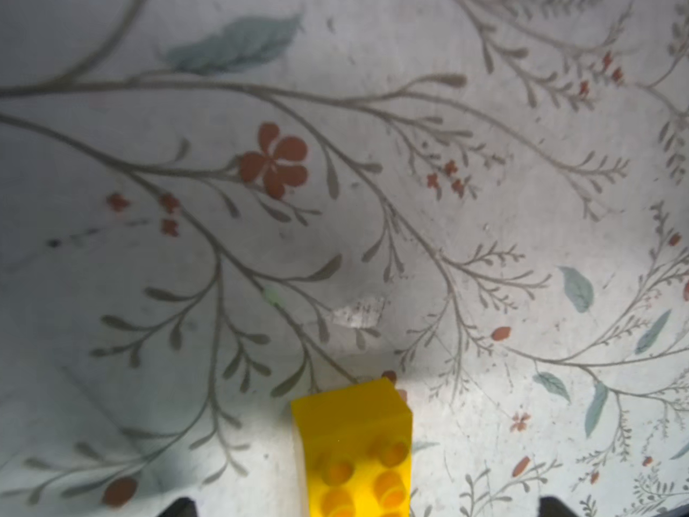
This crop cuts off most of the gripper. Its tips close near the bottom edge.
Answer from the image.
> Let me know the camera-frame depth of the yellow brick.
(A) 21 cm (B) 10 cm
B
